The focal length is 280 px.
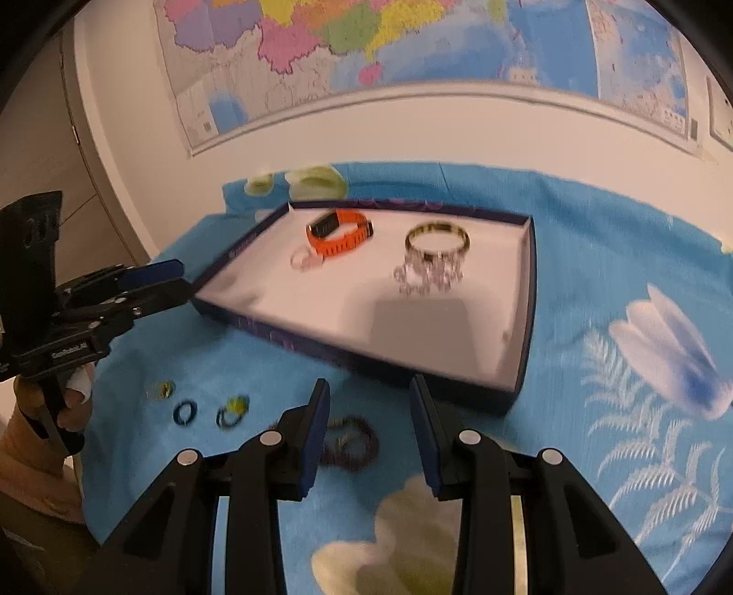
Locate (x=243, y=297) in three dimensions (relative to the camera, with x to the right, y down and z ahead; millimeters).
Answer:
(-125, -20, 261)

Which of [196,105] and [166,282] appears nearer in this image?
[166,282]

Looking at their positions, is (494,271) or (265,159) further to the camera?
(265,159)

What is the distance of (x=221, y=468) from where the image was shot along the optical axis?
0.068m

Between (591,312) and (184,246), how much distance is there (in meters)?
0.561

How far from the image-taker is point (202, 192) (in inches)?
23.17

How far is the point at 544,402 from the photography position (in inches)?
5.36

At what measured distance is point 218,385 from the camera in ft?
0.631

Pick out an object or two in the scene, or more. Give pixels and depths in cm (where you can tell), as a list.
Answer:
- blue floral cloth (596, 256): 20.1 cm
- dark beaded bracelet (351, 442)
- yellow-green ring (232, 410)
- dark blue ring (184, 411)

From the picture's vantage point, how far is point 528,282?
18.6 cm

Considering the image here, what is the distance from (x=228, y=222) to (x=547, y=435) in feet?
1.674

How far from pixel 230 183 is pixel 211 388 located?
49.1 centimetres

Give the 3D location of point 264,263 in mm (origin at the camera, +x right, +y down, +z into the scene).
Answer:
(-116, -60, 297)

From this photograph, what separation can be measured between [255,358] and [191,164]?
2.089ft

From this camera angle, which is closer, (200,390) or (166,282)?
(166,282)

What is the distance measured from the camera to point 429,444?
0.258ft

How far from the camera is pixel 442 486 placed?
2.51 inches

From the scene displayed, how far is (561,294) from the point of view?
18.6cm
